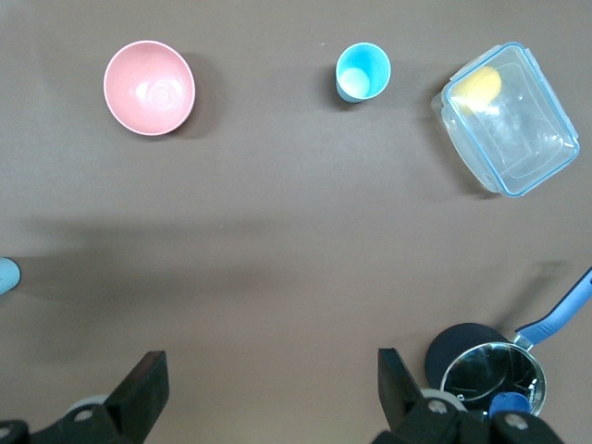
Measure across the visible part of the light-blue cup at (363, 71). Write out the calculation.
True size: about 9.0 cm
Edges: (363, 43), (363, 100)
Size in the image = 100 - 43 = 57 px
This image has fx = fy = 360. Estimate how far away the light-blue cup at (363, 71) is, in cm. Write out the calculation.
Depth = focal length * true size / size in the image = 360 * 9.0 / 57 = 56.8 cm
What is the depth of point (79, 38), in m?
0.559
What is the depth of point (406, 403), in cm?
11.3
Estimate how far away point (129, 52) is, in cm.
52.6
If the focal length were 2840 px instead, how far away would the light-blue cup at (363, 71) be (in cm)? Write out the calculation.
Depth = focal length * true size / size in the image = 2840 * 9.0 / 57 = 448.4 cm
